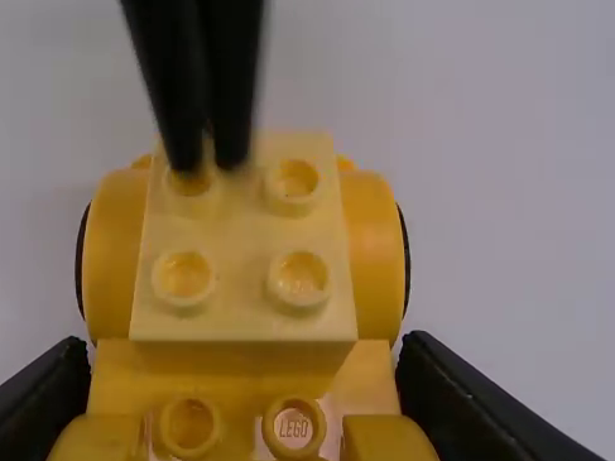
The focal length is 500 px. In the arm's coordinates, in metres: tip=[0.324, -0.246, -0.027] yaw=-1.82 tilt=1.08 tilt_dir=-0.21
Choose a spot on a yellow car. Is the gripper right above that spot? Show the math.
Yellow car: at (248, 257)
Where the gripper would land: (245, 363)
Offset right in the image ≈ 0.002 m
Offset up in the image ≈ 0.007 m
Image right, in the arm's axes = (cos(yaw), sin(yaw)) = (cos(-1.82), sin(-1.82)) = (-0.247, -0.969)
Image up, in the arm's axes = (-sin(yaw), cos(yaw)) = (0.969, -0.247)
Move = offset right · image right + offset up · image up = 0.002 · (-0.247, -0.969) + 0.007 · (0.969, -0.247) = (0.006, -0.004) m
Target = tip + move = (0.324, -0.246) + (0.006, -0.004) = (0.330, -0.250) m
Length of the move = √(0.006² + (-0.004)²) = 0.007 m
Lined up (within 0.02 m)? 0.007 < 0.02, so yes
